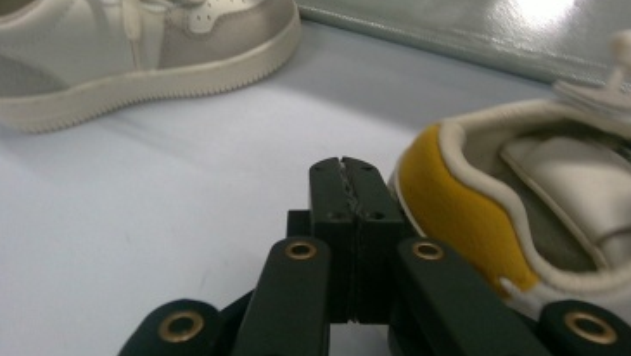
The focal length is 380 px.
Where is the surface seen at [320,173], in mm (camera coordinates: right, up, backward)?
(1, 1, -97)

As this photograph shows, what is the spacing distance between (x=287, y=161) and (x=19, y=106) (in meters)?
0.124

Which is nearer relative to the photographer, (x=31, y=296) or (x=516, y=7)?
(x=31, y=296)

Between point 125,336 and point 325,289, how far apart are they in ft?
0.324

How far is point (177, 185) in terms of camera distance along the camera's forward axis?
0.162 metres

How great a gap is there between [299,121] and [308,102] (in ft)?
0.046

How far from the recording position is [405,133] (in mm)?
179

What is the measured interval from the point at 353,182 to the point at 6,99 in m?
0.167

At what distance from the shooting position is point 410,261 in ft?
0.219

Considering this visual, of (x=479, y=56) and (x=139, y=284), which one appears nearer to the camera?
(x=139, y=284)

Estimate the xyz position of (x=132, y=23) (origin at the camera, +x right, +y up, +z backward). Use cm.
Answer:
(-7.7, 6.5, -15.3)

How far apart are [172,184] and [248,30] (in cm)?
8.3

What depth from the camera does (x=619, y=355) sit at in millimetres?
51

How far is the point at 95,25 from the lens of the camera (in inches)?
5.92

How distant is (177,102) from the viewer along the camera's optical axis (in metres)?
0.194

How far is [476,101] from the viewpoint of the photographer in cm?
19.2

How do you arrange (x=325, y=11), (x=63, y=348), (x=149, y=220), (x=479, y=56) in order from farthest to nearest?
1. (x=325, y=11)
2. (x=479, y=56)
3. (x=149, y=220)
4. (x=63, y=348)

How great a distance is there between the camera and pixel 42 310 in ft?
0.430

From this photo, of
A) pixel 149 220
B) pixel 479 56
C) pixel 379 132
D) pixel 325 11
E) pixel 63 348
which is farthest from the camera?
pixel 325 11

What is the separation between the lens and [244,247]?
145 millimetres

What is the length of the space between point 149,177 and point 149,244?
3.4 cm

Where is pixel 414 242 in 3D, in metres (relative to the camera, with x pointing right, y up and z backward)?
(0.019, -0.012, -0.073)

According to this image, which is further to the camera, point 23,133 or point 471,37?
point 471,37
